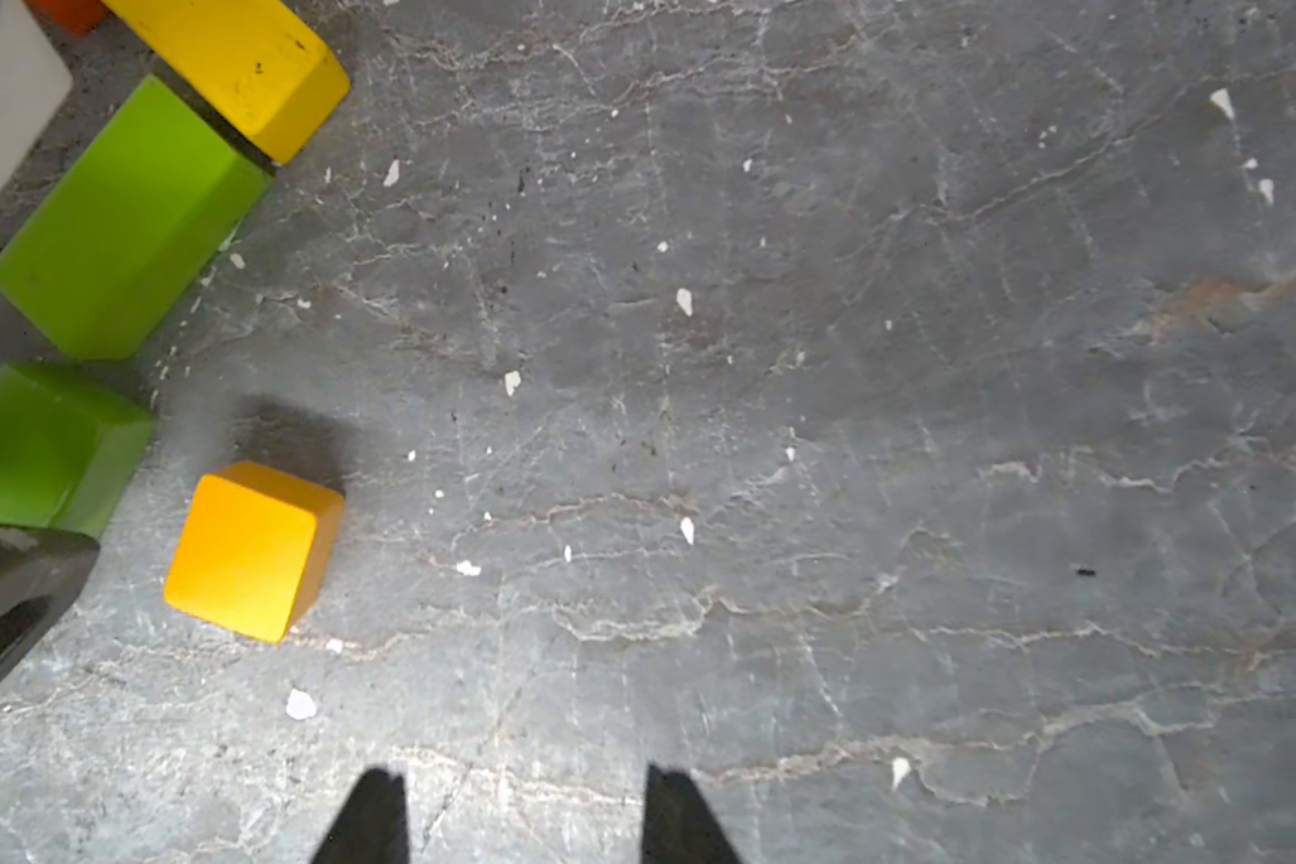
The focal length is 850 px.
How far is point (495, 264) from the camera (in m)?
0.23
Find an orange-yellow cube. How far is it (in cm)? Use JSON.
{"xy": [263, 525], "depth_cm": 19.6}
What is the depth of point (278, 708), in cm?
22.5
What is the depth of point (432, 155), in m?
0.23
